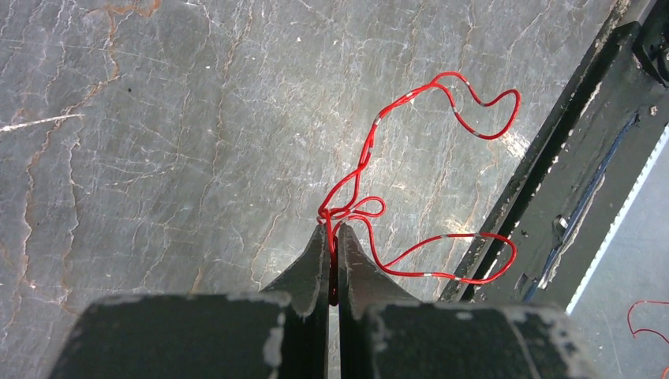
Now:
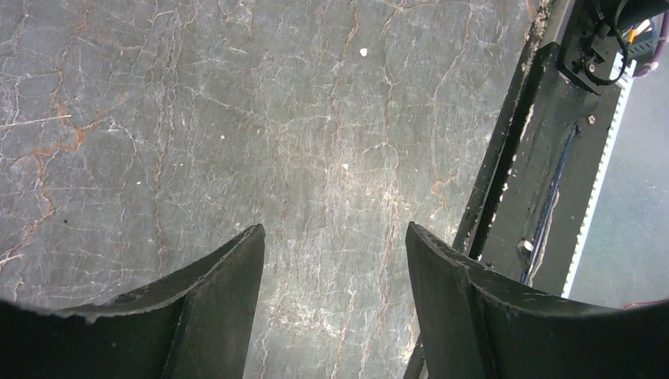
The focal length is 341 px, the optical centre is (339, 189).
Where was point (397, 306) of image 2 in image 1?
[431, 253]
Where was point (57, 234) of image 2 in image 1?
[119, 101]
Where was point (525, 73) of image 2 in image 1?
[597, 49]
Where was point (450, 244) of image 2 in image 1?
[492, 204]
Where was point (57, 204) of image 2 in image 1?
[123, 69]
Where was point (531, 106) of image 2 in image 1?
[598, 84]
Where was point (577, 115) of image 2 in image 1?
[640, 103]
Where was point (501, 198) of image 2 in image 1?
[549, 170]
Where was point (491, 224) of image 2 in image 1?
[535, 194]
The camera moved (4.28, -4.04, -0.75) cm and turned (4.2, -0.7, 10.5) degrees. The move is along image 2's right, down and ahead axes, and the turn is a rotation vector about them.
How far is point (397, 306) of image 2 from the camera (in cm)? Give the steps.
Match in image 1: (431, 253)
Lens distortion: small
Without the rotation = (431, 253) rotated by (-4.2, 0.7, -10.5) degrees = (449, 261)
Disparity in x = 449 - 397 = 52 px
Pixels from centre = 449 - 339 = 110 px
Depth = (focal length * move right - pixels from centre * move ahead) / disparity = (341 * 4.28 - 110 * (-0.75)) / 52 = (1459.48 - (-82.5)) / 52 = 1541.98 / 52 = 29.7 cm
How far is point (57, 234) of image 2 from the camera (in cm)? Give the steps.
Match in image 1: (119, 101)
Lens distortion: small
Without the rotation = (119, 101) rotated by (-4.2, 0.7, -10.5) degrees = (118, 168)
Disparity in y = 168 - 234 = -66 px
Pixels from centre = 168 - 189 = -21 px
Depth = (focal length * move down - pixels from centre * move ahead) / disparity = (341 * (-4.04) - (-21) * (-0.75)) / (-66) = (-1377.64 - 15.75) / (-66) = -1393.39 / (-66) = 21.1 cm
